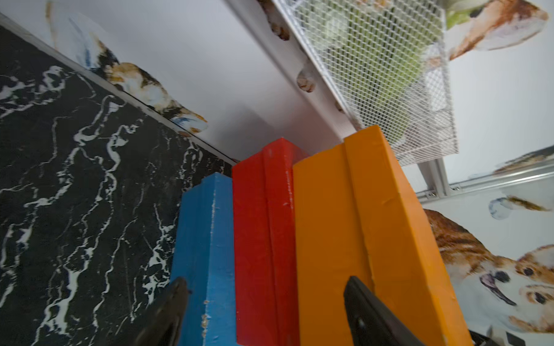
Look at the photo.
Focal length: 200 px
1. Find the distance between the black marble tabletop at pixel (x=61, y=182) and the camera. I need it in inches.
10.4
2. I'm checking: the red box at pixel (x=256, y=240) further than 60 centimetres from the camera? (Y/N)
N
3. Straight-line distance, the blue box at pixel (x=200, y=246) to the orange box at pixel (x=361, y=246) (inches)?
8.9
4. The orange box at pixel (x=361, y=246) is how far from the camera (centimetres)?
19.0
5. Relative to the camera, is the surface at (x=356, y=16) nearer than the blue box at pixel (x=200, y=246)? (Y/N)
Y
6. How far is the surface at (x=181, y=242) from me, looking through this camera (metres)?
0.345
